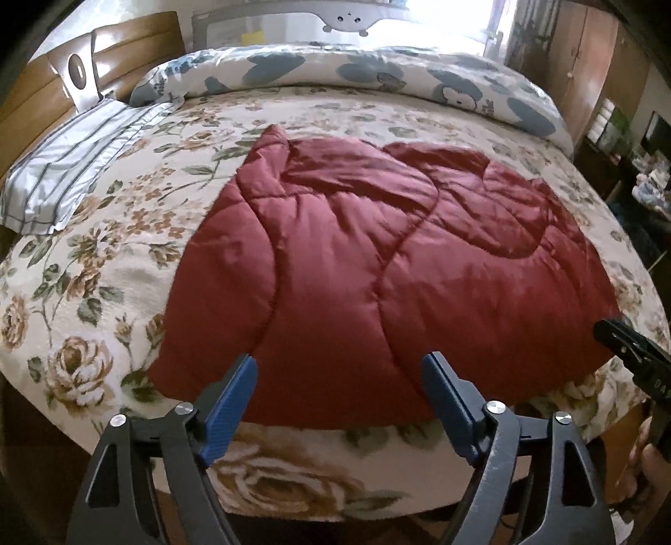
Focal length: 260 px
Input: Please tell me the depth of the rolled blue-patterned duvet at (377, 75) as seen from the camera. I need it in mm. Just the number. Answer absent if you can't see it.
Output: 760
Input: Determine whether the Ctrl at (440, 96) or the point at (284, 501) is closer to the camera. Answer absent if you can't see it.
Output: absent
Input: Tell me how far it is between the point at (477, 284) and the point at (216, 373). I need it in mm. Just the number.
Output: 197
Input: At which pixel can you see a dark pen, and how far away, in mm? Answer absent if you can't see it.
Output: absent
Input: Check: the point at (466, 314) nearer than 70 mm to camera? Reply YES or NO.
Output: NO
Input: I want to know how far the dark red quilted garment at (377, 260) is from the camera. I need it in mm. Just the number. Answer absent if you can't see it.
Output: 184
